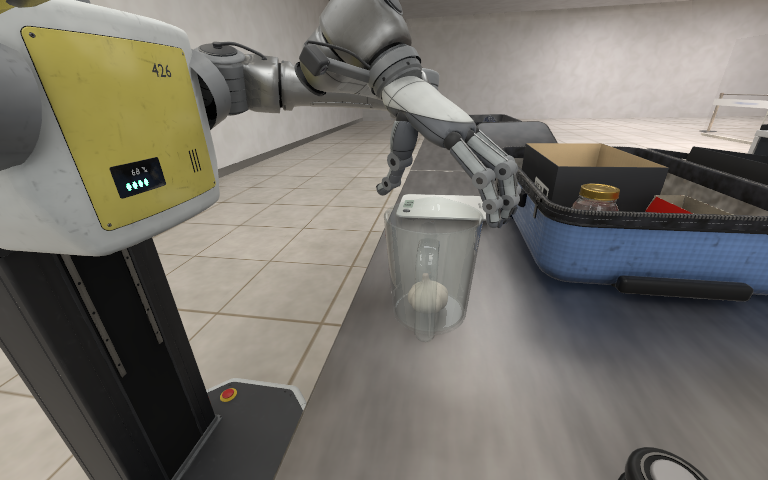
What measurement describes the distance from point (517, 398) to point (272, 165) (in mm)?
5532

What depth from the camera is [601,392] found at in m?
0.331

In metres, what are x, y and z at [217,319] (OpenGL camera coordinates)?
(-0.883, -0.422, -1.725)

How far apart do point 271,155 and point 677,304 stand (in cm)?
627.1

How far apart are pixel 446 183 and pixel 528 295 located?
25.09 inches

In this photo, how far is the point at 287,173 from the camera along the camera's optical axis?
4767 mm

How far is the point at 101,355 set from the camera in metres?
0.581

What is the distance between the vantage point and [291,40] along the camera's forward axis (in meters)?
6.541

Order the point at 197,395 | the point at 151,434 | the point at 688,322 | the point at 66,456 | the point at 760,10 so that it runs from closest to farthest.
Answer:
the point at 688,322 < the point at 151,434 < the point at 197,395 < the point at 66,456 < the point at 760,10

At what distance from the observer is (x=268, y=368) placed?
1.410 m

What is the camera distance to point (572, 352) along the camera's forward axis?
15.00 inches

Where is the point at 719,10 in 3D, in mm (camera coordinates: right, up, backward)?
(9791, 6697, -9491)

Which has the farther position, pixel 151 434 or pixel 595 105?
pixel 595 105

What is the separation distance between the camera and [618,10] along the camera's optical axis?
987.9 cm

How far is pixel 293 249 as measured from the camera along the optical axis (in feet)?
8.092

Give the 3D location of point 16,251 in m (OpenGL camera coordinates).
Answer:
(-0.514, -0.016, -0.455)

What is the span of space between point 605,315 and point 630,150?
0.656 m

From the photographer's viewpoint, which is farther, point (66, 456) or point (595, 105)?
point (595, 105)

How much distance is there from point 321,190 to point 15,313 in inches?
137.86

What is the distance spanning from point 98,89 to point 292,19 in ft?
25.093

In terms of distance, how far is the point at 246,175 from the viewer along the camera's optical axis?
15.482ft

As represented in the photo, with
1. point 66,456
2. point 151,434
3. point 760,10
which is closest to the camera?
point 151,434

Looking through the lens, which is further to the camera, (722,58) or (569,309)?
(722,58)
